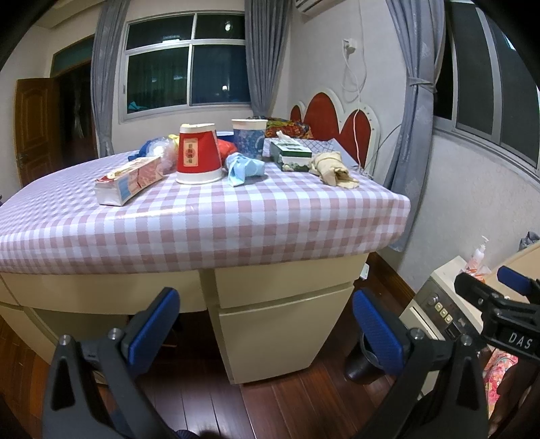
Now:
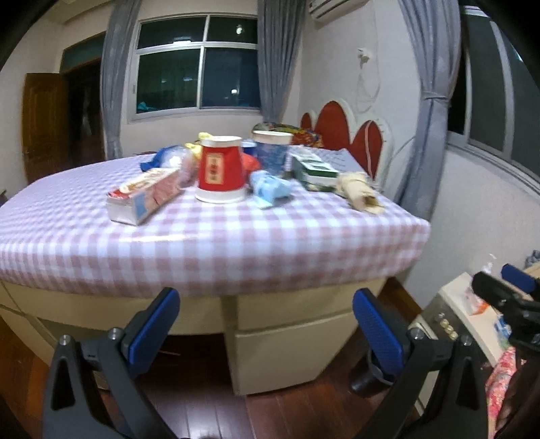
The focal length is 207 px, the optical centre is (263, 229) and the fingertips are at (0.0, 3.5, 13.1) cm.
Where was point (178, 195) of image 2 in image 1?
[161, 180]
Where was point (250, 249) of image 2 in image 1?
[221, 220]
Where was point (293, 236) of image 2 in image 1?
[261, 208]
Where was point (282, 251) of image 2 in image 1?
[250, 222]
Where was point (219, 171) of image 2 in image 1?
[195, 154]
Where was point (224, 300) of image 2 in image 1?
[202, 275]
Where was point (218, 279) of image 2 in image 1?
[193, 251]
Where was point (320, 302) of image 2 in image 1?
[300, 279]
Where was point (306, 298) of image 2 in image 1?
[285, 274]
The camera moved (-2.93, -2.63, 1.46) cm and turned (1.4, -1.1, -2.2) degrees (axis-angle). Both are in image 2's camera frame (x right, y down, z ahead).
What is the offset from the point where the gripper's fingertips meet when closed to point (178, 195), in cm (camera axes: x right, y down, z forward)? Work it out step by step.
In image 1: (161, 180)
Lens distortion: too large to triangulate
Depth by eye ≈ 28.3 cm
Right of the camera ≈ -12.5 cm
Down from the camera ≈ -4.9 cm
Offset = (right, down, depth) - fingertips = (-12.5, -4.9, 28.3) - (0.0, 3.5, 13.1) = (-12.5, -8.4, 15.2) cm
Between the fingers? no
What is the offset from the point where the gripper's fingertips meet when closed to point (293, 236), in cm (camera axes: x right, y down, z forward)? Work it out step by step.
In image 1: (261, 208)
Lens distortion: small
Corrected for the turn = (261, 208) rotated by (-1.4, 1.1, 2.2) degrees = (266, 213)
Shift in x = 266 - 293 = -27 px
Pixels from centre = 266 - 263 = 3 px
Depth = (focal length · move right - pixels from centre · move ahead) / shift = (207 · (-2.93) - 3 · 1.46) / (-27) = (-606.51 - 4.38) / (-27) = -610.89 / (-27) = 22.6 cm
Right of the camera = (x - centre x) · depth / focal length = (293 - 263) · 22.6 / 207 = 3.3 cm
Down from the camera = (y - centre y) · depth / focal length = (236 - 229) · 22.6 / 207 = 0.8 cm
Offset = (right, down, depth) - fingertips = (3.3, 0.8, 22.6) - (0.0, 3.5, 13.1) = (3.3, -2.7, 9.5) cm
Between the fingers? no
